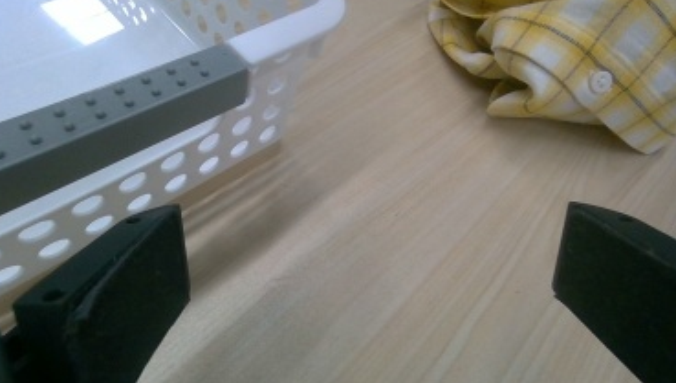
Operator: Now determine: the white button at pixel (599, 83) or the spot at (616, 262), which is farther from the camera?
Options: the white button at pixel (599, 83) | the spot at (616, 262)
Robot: the white button at pixel (599, 83)
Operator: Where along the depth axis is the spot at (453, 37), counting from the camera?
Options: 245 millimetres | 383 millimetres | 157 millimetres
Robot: 245 millimetres
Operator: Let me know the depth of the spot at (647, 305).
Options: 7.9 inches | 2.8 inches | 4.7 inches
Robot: 2.8 inches
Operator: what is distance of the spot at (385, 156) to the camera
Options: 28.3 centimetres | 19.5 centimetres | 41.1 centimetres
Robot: 19.5 centimetres
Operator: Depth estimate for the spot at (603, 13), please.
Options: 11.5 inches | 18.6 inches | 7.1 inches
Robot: 7.1 inches
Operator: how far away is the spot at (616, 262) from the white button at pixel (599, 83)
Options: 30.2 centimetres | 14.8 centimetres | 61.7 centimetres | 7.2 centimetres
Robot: 14.8 centimetres
